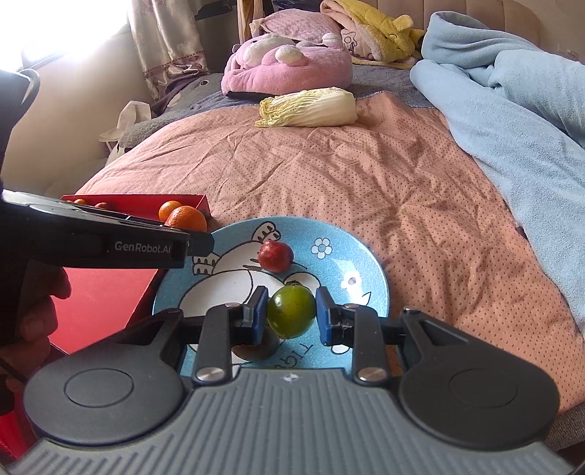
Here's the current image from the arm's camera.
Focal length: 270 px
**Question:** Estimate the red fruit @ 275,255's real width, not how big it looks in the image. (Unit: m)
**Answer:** It measures about 0.03 meters.

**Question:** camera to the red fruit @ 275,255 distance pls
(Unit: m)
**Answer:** The camera is 0.26 meters from the red fruit @ 275,255.

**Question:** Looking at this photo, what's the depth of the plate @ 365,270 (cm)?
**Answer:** About 24 centimeters from the camera.

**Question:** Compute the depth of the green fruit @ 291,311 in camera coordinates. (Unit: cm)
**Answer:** Approximately 13 centimeters.

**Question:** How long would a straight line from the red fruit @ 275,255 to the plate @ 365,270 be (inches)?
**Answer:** Roughly 3 inches.

